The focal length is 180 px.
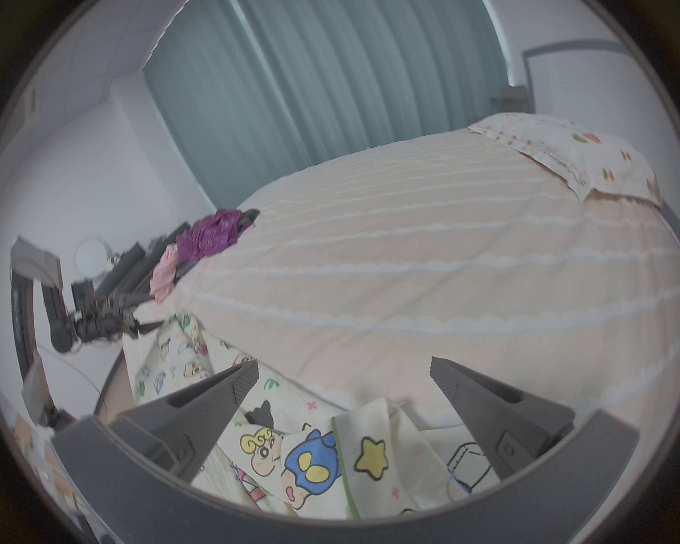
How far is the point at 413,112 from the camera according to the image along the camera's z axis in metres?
0.945

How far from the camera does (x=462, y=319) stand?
0.460 feet

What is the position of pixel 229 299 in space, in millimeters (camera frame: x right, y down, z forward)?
(-207, 50, 311)

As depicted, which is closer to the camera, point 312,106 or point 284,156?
point 312,106

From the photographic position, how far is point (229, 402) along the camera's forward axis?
0.058 meters

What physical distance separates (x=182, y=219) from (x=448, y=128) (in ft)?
9.642

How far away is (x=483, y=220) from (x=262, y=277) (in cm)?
36.3

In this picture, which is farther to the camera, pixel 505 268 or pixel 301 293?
pixel 301 293

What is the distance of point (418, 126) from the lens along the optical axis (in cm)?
100.5

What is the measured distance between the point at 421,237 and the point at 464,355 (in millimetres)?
162

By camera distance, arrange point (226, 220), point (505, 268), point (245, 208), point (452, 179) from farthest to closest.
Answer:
point (245, 208) → point (226, 220) → point (452, 179) → point (505, 268)

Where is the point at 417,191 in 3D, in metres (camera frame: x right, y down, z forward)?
(0.157, -0.163, 0.335)

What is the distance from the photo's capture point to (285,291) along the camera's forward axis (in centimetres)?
26.2

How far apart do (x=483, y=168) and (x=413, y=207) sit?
236mm

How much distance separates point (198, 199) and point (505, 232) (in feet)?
9.483

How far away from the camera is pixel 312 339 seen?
7.38 inches

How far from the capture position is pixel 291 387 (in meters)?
0.146

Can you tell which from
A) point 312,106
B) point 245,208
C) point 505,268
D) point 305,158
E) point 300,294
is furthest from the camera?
point 305,158

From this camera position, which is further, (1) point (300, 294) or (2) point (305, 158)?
(2) point (305, 158)

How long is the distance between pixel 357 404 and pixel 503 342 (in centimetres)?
12.8

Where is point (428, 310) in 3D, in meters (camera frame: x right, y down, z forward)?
(0.083, 0.036, 0.160)

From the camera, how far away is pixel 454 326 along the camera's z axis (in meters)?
0.140

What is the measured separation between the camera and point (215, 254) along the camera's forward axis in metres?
0.554
